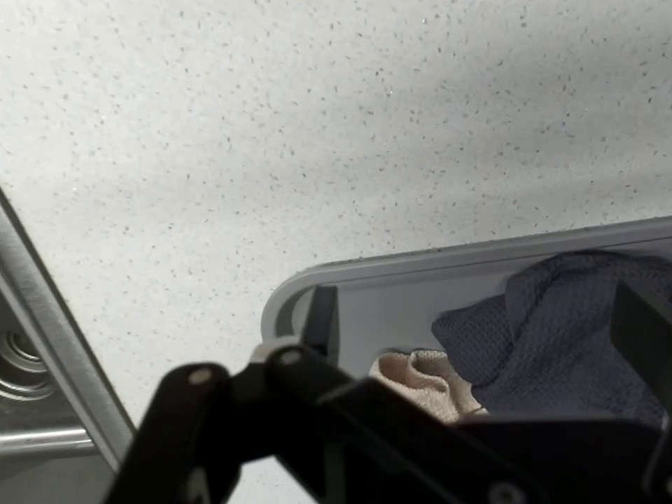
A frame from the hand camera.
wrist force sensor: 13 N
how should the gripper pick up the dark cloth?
pinch a raised fold and lift slowly so it doesn't drag anything else along.
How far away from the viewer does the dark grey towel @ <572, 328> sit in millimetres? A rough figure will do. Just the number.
317
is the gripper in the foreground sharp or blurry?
a bit blurry and very dark
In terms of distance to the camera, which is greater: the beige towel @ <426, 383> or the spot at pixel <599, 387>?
beige towel @ <426, 383>
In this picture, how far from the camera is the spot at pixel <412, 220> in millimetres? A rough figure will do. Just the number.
347
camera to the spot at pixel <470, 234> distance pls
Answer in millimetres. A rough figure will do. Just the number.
347
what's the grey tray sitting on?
it's sitting on a pale speckled countertop.
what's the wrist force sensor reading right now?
13 N
